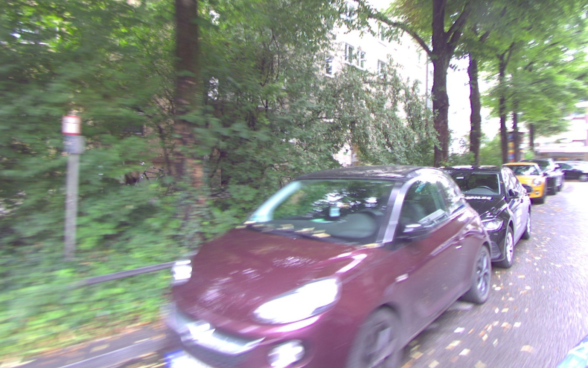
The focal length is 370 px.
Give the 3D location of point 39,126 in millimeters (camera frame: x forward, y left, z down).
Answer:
(4453, 3125, -676)

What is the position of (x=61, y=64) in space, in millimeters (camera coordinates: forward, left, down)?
(5683, 3660, -1813)

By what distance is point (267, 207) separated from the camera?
3621 millimetres

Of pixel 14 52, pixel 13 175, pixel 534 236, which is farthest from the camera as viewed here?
pixel 534 236

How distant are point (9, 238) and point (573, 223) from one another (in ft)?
36.1

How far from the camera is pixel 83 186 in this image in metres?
4.78

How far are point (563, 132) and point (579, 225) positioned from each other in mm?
50181

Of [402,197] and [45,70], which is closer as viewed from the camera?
[402,197]

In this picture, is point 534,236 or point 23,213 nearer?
point 23,213

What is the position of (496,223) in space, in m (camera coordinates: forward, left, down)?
(5.37, -2.84, 0.52)

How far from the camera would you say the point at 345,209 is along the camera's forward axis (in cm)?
452

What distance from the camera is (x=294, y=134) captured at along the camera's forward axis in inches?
305

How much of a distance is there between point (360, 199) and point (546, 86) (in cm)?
2808

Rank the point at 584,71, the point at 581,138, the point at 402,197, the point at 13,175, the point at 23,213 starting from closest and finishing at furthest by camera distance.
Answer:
the point at 402,197, the point at 13,175, the point at 23,213, the point at 584,71, the point at 581,138

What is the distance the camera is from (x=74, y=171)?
161 inches

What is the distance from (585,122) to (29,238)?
194ft

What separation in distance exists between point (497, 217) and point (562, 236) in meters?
3.33

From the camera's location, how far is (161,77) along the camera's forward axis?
5439 mm

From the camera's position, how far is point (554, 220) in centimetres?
955

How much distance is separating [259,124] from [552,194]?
48.1 feet

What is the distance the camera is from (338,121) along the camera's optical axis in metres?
9.08

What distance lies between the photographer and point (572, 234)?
307 inches

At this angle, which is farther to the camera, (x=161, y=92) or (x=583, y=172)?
(x=583, y=172)
